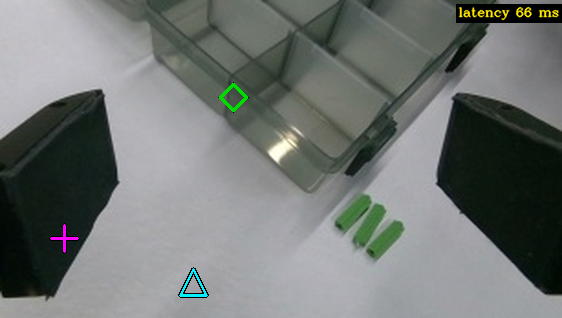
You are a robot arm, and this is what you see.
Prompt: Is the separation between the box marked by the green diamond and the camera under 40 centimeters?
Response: yes

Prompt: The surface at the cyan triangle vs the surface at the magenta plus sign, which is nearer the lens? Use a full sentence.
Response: Of the surface at the cyan triangle and the surface at the magenta plus sign, the lower depth value goes to the surface at the magenta plus sign.

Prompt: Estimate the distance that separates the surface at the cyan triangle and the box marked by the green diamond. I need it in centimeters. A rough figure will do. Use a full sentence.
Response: Measured in 3D, the distance from the surface at the cyan triangle to the box marked by the green diamond is 9 centimeters.

